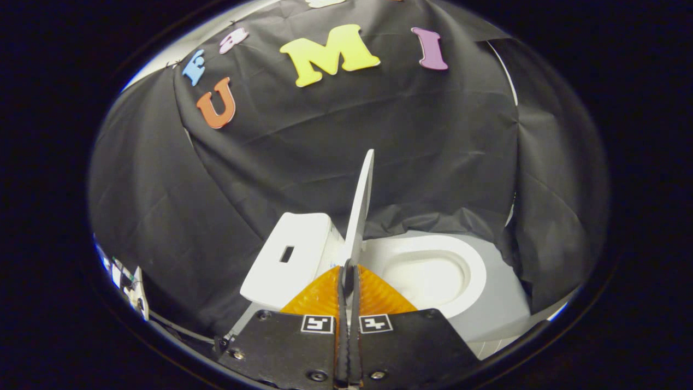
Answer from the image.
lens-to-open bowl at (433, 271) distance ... 45 centimetres
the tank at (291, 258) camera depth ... 43 centimetres
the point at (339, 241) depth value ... 56 centimetres
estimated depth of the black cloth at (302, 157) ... 95 centimetres
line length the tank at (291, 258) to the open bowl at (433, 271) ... 43 centimetres
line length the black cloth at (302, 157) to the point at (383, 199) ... 57 centimetres
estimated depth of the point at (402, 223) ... 120 centimetres
